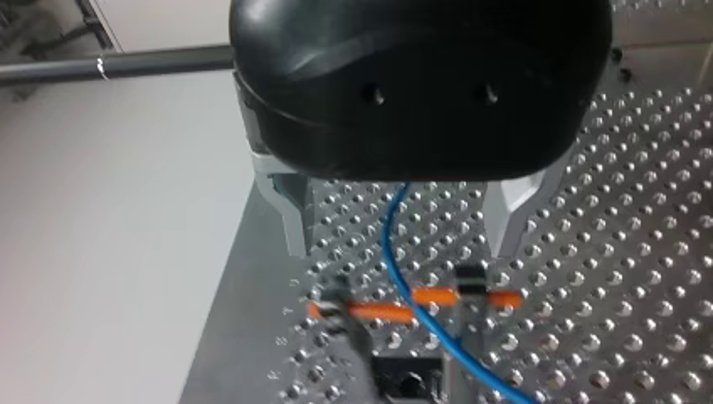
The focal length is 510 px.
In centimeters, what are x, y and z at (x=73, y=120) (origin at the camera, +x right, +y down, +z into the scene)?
(-102.5, -33.1, 183.0)

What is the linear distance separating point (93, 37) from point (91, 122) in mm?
494

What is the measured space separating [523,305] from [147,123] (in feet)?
5.612

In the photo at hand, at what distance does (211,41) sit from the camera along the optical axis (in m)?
1.807

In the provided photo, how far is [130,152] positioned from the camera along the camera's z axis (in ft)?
5.409

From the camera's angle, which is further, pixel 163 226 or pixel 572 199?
pixel 163 226

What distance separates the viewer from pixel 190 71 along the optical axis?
1.990ft

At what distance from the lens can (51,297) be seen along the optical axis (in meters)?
1.300

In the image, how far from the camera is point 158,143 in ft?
5.427

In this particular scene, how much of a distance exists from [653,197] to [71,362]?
4.066 feet

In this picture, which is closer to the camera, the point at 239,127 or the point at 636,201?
the point at 636,201

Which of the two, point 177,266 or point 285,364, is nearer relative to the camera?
point 285,364

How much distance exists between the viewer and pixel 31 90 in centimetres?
200.2

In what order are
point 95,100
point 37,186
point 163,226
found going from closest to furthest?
point 163,226 < point 37,186 < point 95,100

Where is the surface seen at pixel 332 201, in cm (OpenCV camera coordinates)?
(-2.1, -0.9, 36.6)

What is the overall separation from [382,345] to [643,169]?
211 millimetres

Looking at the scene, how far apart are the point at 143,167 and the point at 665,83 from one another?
149.5 centimetres

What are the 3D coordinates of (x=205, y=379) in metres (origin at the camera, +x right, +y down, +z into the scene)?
(-0.085, 0.091, 0.281)

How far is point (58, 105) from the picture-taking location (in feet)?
6.270

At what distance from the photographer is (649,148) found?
0.350m

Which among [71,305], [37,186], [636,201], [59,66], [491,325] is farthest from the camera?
[37,186]

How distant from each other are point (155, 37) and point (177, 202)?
716 millimetres

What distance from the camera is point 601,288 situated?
283 mm
